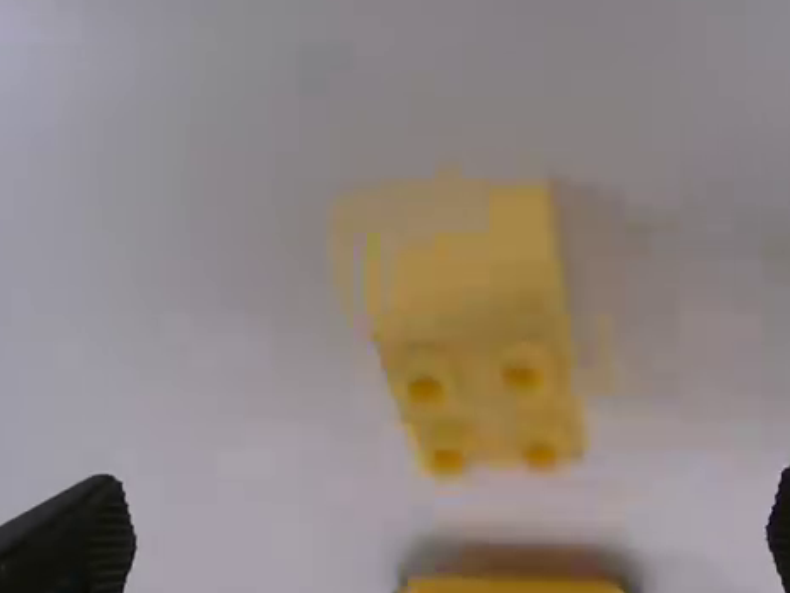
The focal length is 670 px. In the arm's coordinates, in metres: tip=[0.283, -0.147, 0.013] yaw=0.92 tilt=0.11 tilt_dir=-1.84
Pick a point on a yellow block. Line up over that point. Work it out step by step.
Yellow block: pixel (476, 328)
Going straight down, the gripper lands at: (465, 409)
Gap right in the picture ≈ 0.001 m
Gap up in the picture ≈ 0.016 m
Picture right, in the arm's axes = (cos(yaw), sin(yaw)) = (cos(0.92), sin(0.92)) = (0.606, 0.796)
Picture up, in the arm's axes = (-sin(yaw), cos(yaw)) = (-0.796, 0.606)
Move = gap right × picture right + gap up × picture up = 0.001 × (0.606, 0.796) + 0.016 × (-0.796, 0.606) = (-0.012, 0.010) m
Goal = tip + move = (0.283, -0.147) + (-0.012, 0.010) = (0.271, -0.137) m
Length of the move = √((-0.012)² + 0.010²) = 0.016 m
Lined up before moving (within 0.02 m)? 0.016 < 0.02, so yes
